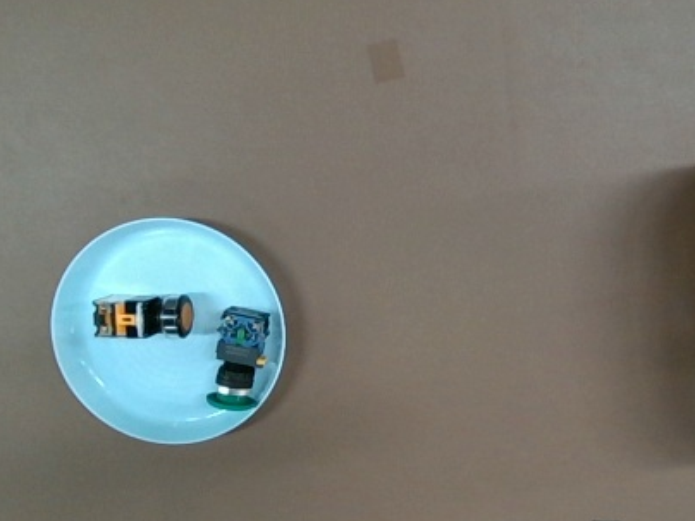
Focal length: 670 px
How wide should I open the fingers to get around the light blue plate? No need to be exact. Write numbers in words.
Answer: One hundred eighty-four millimetres.
How far does the light blue plate lie from the point of view of this shot? No need to be exact. Write numbers in words.
Answer: Five hundred fifty-five millimetres.
